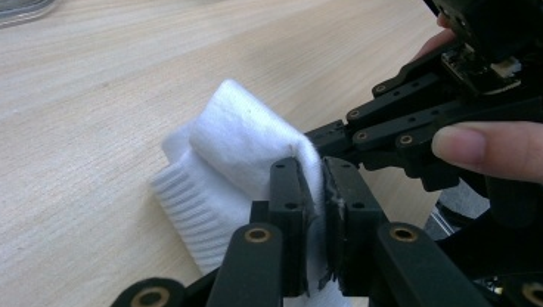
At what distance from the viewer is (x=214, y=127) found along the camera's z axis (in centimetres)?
10.0

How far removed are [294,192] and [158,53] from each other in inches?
5.71

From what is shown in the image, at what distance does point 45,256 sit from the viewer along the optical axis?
12.3 cm

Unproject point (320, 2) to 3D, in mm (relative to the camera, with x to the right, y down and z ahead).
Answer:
(45, -137, 292)

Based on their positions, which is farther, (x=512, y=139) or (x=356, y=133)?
(x=356, y=133)

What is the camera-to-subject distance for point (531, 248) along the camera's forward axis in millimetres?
339

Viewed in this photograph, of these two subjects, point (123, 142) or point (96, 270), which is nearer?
point (96, 270)

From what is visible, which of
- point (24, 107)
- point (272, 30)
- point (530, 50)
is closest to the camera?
point (530, 50)

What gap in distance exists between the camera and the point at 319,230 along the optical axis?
0.272 ft

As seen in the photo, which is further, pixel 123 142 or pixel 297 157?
pixel 123 142

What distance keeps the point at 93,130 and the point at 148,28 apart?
0.073 meters

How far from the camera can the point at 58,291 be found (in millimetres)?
120

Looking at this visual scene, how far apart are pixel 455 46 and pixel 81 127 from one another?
182 millimetres

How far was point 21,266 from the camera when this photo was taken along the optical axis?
119 millimetres

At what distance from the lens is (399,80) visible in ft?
0.552

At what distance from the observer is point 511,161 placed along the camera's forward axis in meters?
0.113

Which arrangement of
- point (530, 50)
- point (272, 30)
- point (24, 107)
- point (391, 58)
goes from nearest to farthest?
point (530, 50) < point (24, 107) < point (272, 30) < point (391, 58)

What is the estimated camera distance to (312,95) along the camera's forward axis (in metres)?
0.234

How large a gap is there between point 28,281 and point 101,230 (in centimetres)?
2.8

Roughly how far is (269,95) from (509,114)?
0.442ft

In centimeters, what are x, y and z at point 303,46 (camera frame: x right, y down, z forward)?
(2.5, -8.4, 25.2)

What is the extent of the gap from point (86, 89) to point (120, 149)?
34mm

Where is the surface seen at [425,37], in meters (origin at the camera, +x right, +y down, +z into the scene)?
(0.183, -0.137, 0.373)
